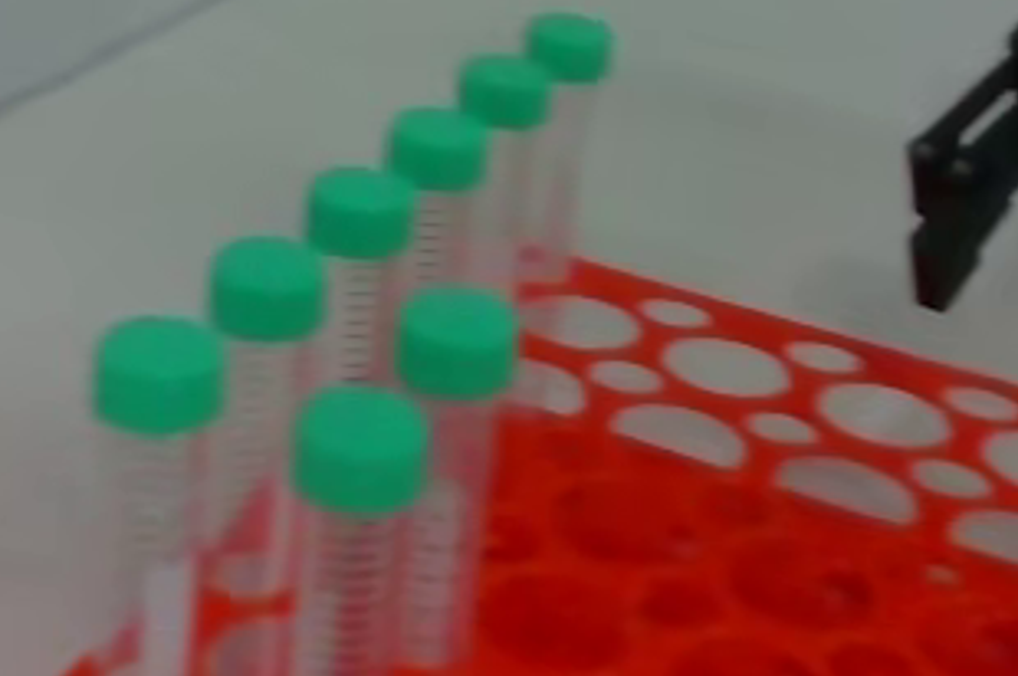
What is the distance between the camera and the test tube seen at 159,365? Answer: Around 12.3 in
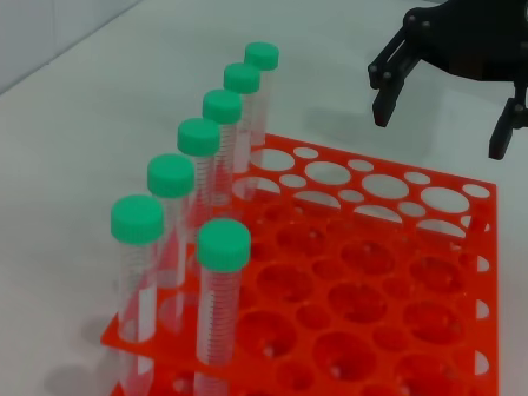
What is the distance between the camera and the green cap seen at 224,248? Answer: Around 10.6 in
